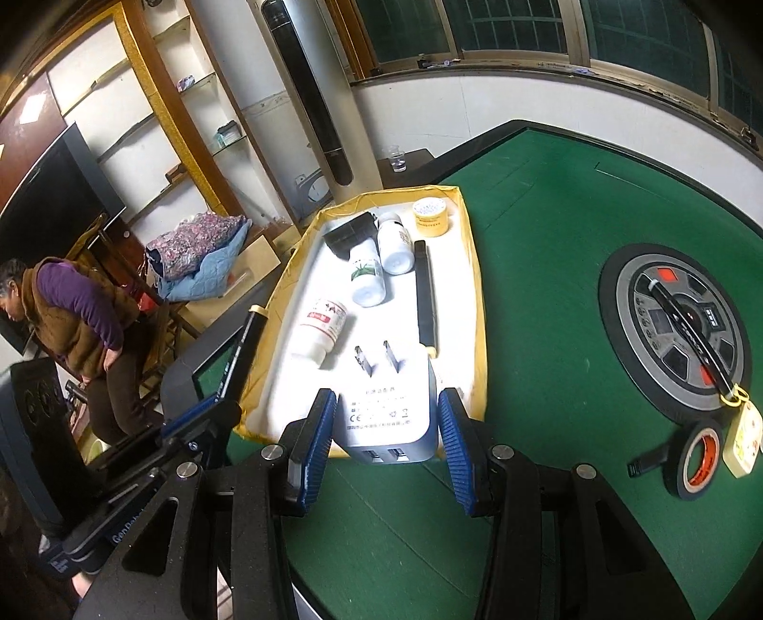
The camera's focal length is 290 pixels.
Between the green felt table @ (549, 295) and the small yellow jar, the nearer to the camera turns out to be the green felt table.
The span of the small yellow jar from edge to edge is 36 mm.
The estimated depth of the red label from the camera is 232 mm.
